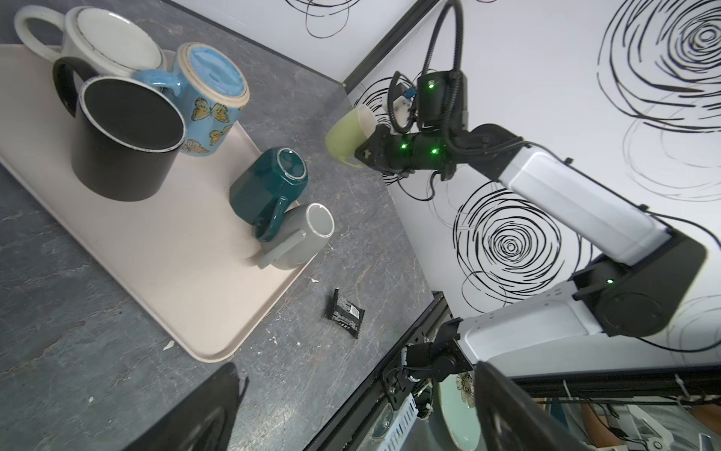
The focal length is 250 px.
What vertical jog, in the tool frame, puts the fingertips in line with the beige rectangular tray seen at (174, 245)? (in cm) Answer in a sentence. The gripper's vertical error to the beige rectangular tray seen at (174, 245), expressed in its own frame, is 6.7 centimeters down.
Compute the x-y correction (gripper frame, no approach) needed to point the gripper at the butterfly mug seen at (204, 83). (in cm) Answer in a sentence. The sideways and vertical offset from the gripper's axis to the butterfly mug seen at (204, 83) is 17.4 centimeters to the left and 9.9 centimeters up.
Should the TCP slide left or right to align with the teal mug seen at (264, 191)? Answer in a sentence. The teal mug seen at (264, 191) is positioned to the gripper's left.
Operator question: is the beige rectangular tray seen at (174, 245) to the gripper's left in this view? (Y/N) Y
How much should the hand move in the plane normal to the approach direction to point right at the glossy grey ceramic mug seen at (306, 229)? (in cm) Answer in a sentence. The alignment correction needed for the glossy grey ceramic mug seen at (306, 229) in gripper coordinates is 6.7 centimeters to the left and 6.8 centimeters down.
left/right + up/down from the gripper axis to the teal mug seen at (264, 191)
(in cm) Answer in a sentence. Aligning the claw with the teal mug seen at (264, 191) in the gripper's frame takes 12.6 centimeters to the left and 2.5 centimeters down.
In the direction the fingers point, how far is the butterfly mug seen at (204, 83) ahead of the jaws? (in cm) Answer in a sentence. Counting only the direction the gripper points, the butterfly mug seen at (204, 83) is ahead of the jaw tips by 27.2 centimeters.
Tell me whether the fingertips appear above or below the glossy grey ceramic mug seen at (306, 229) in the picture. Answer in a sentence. The fingertips appear below the glossy grey ceramic mug seen at (306, 229) in the picture.
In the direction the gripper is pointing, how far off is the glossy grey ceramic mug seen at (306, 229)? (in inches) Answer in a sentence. The forward distance from the fingertips along the tool axis to the glossy grey ceramic mug seen at (306, 229) is 9.9 inches.
